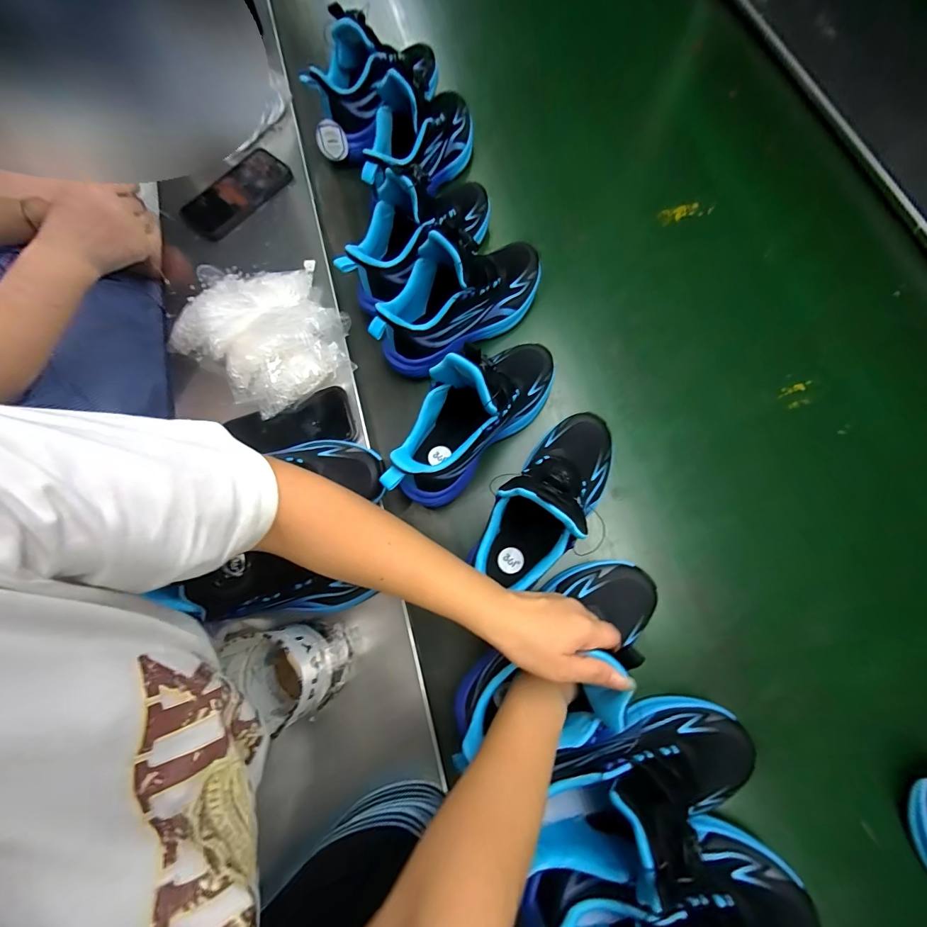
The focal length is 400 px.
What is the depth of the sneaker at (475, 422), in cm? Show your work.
Edges: (387, 490), (533, 343)
True span across the line of sight ~ 22.5 cm
Span in the image = sqrt((533 - 387)**2 + (490 - 343)**2) = 207 px
Distance = focal length * true span / span in the image = 400 * 22.5 / 207 = 43.5 cm
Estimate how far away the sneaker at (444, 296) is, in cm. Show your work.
Edges: (516, 242), (418, 379)
True span across the line of sight ~ 20.4 cm
Span in the image = sqrt((516 - 418)**2 + (379 - 242)**2) = 168 px
Distance = focal length * true span / span in the image = 400 * 20.4 / 168 = 48.6 cm
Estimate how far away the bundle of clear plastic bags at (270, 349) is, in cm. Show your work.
Edges: (169, 337), (346, 336)
True span across the line of sight ~ 22.5 cm
Span in the image = sqrt((346 - 169)**2 + (337 - 336)**2) = 177 px
Distance = focal length * true span / span in the image = 400 * 22.5 / 177 = 50.8 cm
